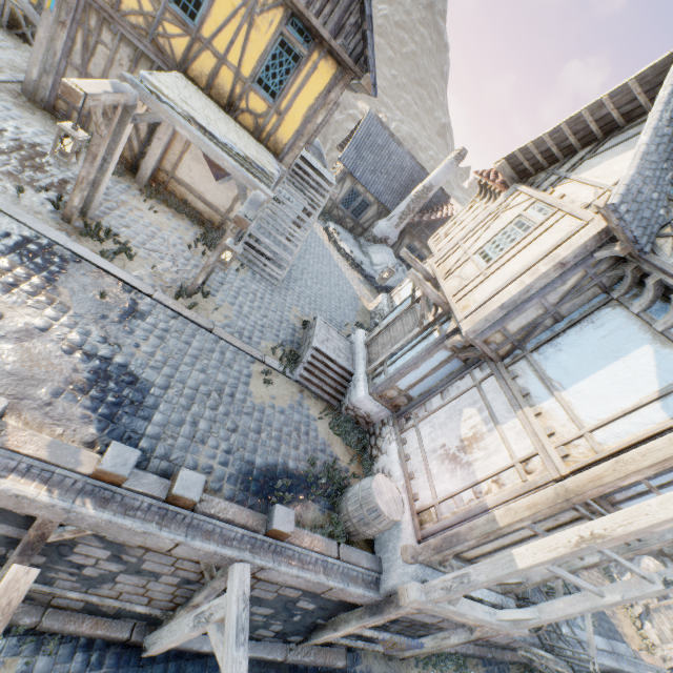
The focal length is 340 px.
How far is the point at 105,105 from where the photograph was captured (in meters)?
5.60

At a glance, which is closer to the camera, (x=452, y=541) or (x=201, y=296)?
(x=452, y=541)

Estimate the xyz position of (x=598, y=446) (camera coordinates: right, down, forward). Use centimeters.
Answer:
(400, 167, 513)

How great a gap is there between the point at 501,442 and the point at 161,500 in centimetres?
586

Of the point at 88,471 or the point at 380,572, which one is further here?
the point at 380,572

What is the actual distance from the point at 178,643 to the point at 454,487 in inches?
214

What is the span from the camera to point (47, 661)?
5.39 metres

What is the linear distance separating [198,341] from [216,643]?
5.13 m

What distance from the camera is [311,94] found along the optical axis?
8734 mm

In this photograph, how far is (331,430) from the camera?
855 cm

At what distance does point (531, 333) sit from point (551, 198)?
3075mm

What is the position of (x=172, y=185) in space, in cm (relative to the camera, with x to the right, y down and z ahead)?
(-487, -449, 1002)

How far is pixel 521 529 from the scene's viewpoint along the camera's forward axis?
246 inches

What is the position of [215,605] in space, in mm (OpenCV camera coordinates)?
(-1758, 3889, 4871)

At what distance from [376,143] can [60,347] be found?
2040 cm

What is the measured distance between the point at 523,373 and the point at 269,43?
31.4 ft

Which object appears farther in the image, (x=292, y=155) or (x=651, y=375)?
(x=292, y=155)

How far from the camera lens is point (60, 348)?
5.30m

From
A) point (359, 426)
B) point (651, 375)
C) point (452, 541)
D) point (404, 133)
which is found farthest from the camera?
point (404, 133)

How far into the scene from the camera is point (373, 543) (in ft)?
23.5

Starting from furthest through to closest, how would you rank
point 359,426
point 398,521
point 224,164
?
point 359,426
point 224,164
point 398,521

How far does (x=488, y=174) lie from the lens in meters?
12.9

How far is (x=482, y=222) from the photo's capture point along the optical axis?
9258 mm
